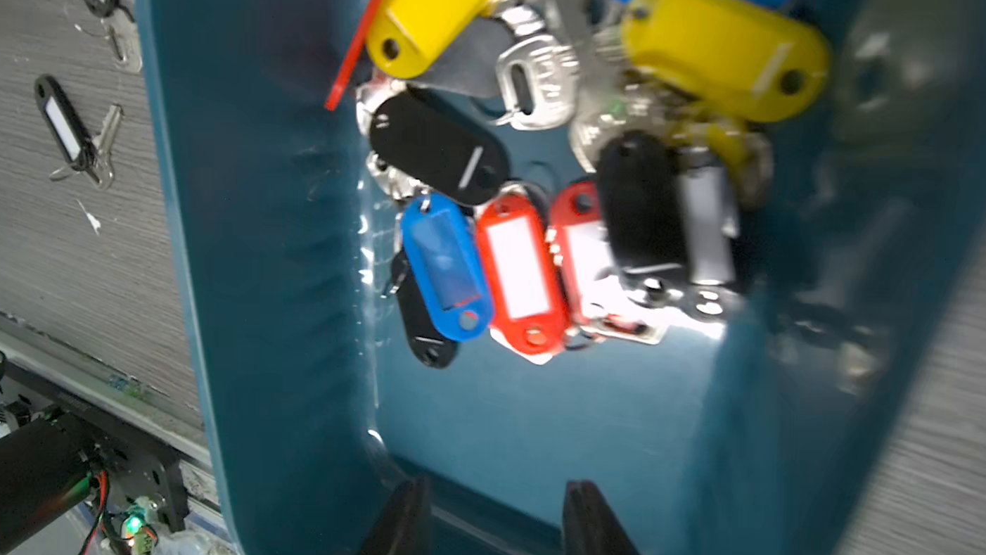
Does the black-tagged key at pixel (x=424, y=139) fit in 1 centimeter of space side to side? no
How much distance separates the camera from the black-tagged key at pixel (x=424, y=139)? It's about 14.1 centimeters away.
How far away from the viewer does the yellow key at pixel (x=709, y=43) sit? The depth is 10.2 centimeters.
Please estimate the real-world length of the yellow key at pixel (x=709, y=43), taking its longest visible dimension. Somewhere around 4.4 centimeters.
